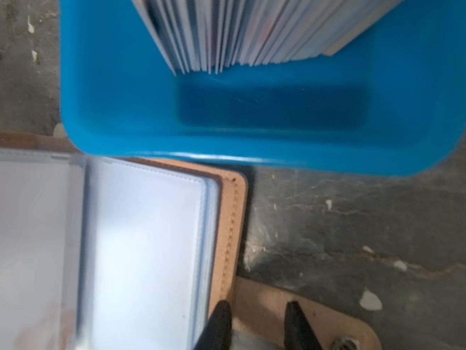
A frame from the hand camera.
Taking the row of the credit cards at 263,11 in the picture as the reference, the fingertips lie below it.
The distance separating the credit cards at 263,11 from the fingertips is 3.7 inches.
